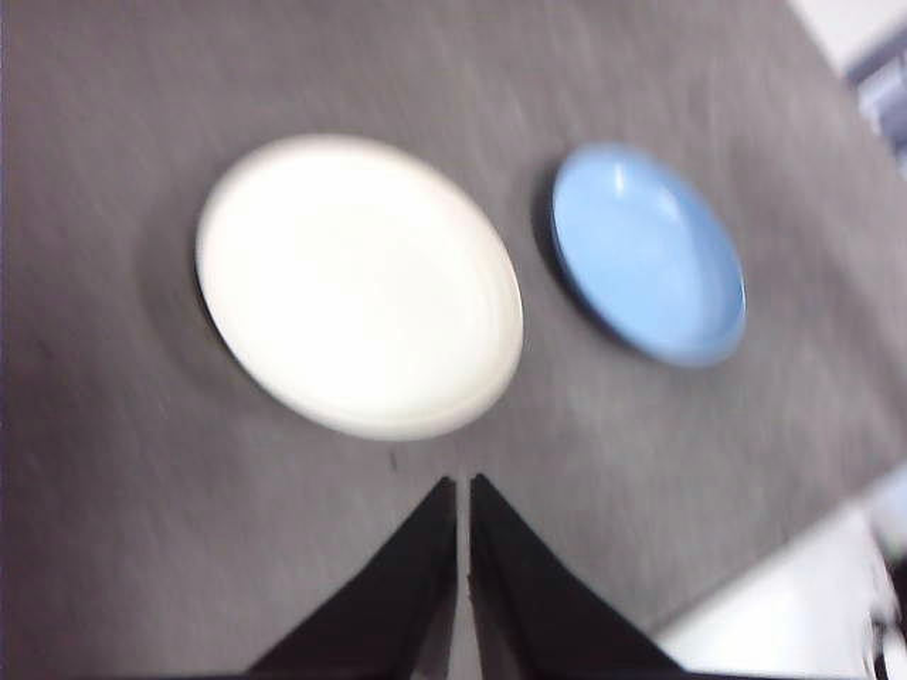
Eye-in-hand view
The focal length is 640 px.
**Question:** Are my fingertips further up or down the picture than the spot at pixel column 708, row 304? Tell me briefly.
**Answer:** In the picture, the fingertips appear further down.

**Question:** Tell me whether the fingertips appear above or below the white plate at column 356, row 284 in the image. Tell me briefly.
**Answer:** In the image, the fingertips are below the white plate at column 356, row 284.

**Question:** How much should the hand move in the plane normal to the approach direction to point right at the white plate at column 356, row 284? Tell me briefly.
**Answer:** It's 6.9 centimeters left and 3.7 centimeters down.

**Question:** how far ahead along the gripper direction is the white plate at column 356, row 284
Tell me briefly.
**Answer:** Approx. 28.7 centimeters.

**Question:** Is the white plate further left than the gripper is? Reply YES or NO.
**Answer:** YES

